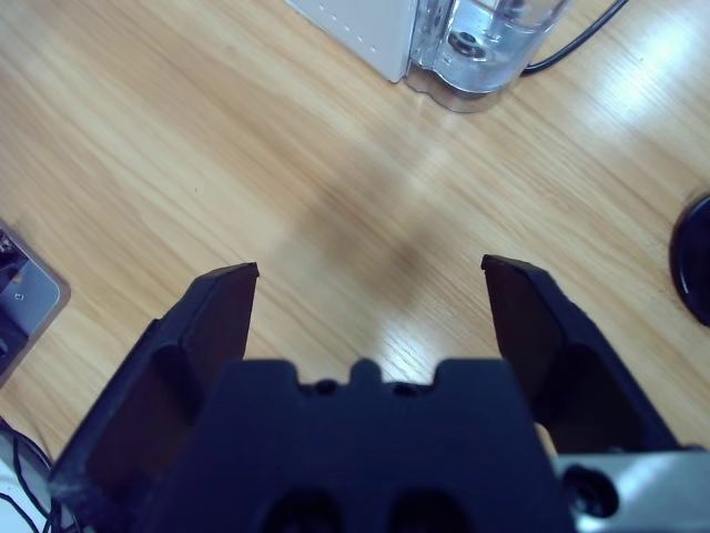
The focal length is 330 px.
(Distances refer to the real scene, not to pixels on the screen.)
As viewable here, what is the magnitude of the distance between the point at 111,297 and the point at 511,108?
12.81 inches

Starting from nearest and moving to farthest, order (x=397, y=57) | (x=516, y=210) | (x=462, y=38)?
(x=462, y=38) → (x=397, y=57) → (x=516, y=210)

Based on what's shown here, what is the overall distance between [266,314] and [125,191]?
139 mm

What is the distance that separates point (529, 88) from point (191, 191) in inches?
10.37

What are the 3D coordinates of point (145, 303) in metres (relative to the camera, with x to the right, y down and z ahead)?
(-0.157, 0.015, 0.237)

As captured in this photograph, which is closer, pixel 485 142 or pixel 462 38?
pixel 462 38

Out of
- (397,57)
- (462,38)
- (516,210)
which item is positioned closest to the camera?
(462,38)

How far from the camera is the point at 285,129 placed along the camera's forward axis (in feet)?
0.80

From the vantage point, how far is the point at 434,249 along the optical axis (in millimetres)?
239

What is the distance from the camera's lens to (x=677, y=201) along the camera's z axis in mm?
241

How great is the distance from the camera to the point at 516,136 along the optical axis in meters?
0.24

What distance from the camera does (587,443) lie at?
0.234 feet

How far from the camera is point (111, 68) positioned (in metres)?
0.25

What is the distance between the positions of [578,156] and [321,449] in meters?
0.28

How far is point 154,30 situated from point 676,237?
0.42m

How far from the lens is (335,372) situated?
0.23 m

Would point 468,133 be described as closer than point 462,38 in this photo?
No

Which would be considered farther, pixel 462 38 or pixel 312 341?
pixel 312 341

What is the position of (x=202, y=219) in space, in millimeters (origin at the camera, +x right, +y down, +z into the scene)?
(-118, -46, 240)

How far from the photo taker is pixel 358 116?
24.5cm

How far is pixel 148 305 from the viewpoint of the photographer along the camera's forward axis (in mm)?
237

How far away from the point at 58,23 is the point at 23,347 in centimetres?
25.6

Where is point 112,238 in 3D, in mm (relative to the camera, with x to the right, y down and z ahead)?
(-184, -32, 240)
